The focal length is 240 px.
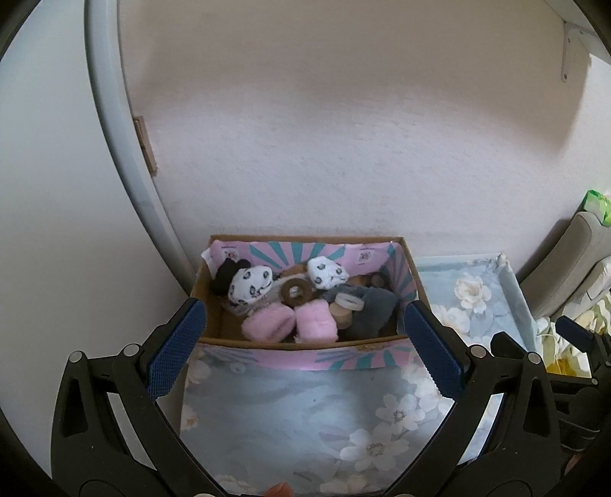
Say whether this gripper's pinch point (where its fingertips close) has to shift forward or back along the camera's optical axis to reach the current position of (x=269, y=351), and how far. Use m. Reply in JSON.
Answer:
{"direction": "forward", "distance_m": 0.150}

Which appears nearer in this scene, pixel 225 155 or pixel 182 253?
pixel 225 155

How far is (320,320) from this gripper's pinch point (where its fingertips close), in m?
0.20

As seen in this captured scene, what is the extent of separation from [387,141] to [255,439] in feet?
1.52

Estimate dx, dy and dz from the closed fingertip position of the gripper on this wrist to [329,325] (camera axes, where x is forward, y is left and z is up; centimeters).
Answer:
(18.6, -3.6, -7.6)

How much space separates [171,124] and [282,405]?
428 mm

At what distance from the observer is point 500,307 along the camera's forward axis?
388 millimetres

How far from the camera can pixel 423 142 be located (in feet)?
0.93

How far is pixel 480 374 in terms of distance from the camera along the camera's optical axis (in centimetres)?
5.1

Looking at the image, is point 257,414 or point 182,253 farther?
point 182,253

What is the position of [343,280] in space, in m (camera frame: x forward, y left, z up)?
(0.366, -0.061, -0.053)

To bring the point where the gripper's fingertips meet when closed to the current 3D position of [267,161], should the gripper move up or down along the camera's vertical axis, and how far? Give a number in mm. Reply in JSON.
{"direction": "up", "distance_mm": 152}

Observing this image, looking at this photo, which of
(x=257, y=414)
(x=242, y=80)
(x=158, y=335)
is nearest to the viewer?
(x=158, y=335)

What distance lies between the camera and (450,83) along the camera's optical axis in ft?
0.67

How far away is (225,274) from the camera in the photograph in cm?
34.4

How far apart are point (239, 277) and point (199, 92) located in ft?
0.86

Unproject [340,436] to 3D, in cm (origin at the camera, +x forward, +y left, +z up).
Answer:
(25.5, -5.1, -27.5)

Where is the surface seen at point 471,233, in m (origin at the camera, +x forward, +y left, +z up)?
(0.398, -0.344, 0.026)

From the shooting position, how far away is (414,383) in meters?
0.30

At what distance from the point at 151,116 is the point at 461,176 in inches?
19.01

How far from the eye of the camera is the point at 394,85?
0.22m

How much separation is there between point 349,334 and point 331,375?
0.246 ft

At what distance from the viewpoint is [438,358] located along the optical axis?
2.77 inches

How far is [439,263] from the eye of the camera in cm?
45.4

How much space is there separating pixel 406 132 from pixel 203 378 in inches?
18.87

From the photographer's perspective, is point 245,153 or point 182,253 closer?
point 245,153

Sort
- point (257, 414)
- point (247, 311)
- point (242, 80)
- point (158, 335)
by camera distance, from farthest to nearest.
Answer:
1. point (247, 311)
2. point (257, 414)
3. point (242, 80)
4. point (158, 335)
